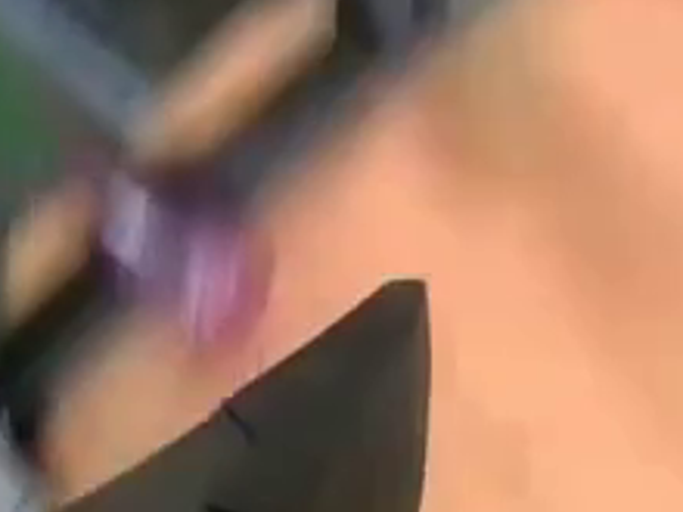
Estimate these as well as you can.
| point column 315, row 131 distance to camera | 679 millimetres. |
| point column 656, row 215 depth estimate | 498 millimetres. |
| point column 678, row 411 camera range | 432 millimetres. |
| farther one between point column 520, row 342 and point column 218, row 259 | Point column 218, row 259. |
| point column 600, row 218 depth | 520 millimetres. |
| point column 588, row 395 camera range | 466 millimetres. |
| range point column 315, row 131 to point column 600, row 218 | 230 millimetres. |
